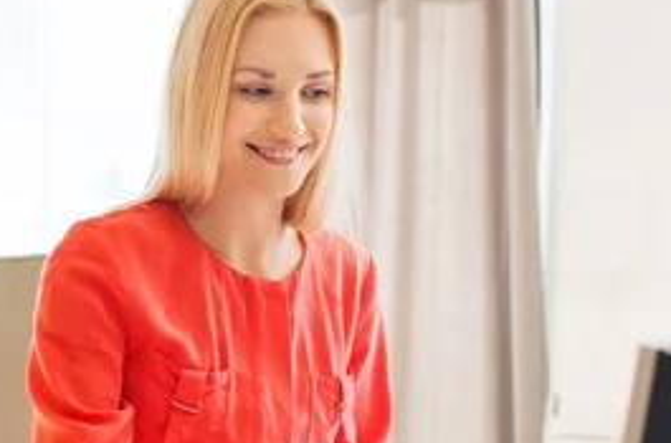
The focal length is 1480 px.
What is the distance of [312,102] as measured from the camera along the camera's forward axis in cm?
147

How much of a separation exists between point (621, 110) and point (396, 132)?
0.52m

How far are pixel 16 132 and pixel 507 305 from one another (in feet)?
3.61

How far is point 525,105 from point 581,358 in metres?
0.51

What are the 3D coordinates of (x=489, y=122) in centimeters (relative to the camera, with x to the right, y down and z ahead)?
(28, -18, 267)

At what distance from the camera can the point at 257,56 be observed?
1.41 metres

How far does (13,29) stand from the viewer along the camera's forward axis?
306 centimetres

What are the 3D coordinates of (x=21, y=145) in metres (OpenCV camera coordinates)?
(-0.65, -0.16, 3.08)

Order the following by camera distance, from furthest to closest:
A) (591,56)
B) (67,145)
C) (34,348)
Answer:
(67,145) > (591,56) > (34,348)

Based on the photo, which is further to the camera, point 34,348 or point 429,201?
point 429,201

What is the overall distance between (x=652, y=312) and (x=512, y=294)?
0.37 meters

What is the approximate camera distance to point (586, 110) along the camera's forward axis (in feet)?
7.54

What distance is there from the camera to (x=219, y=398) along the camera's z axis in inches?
54.5

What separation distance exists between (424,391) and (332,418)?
48.2 inches

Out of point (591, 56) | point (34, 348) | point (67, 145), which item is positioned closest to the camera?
point (34, 348)

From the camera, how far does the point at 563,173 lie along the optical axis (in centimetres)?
231

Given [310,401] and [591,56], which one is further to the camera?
[591,56]

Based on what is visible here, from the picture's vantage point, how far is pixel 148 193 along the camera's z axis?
58.0 inches

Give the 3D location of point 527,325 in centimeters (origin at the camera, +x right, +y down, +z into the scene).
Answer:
(34, 19, 264)

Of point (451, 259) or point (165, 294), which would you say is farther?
point (451, 259)

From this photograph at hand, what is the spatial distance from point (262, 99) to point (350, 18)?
4.26 feet

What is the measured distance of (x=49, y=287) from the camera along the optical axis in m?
1.36

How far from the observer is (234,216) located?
149cm
